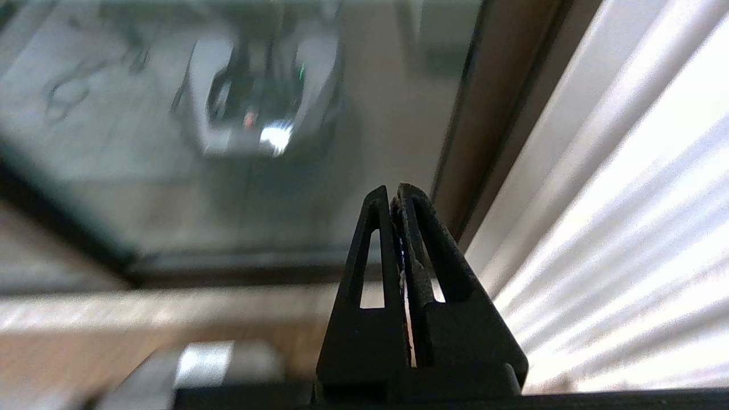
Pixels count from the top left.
From where the picture was taken, pixel [309, 37] is about 423 mm away.
The depth at pixel [312, 29] is 418 mm.
The straight-line distance between pixel [312, 29] and pixel [309, 37] is 9 mm.
